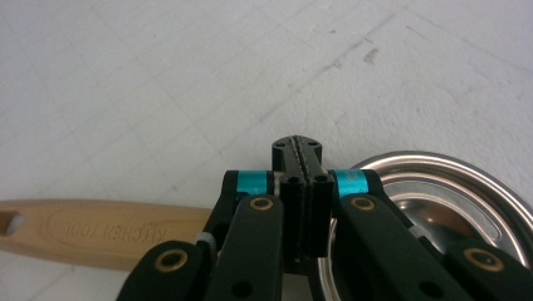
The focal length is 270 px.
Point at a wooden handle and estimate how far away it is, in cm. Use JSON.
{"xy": [97, 233], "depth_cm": 9.1}
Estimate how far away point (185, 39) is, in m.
0.151
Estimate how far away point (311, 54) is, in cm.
13.7
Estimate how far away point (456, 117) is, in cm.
11.4
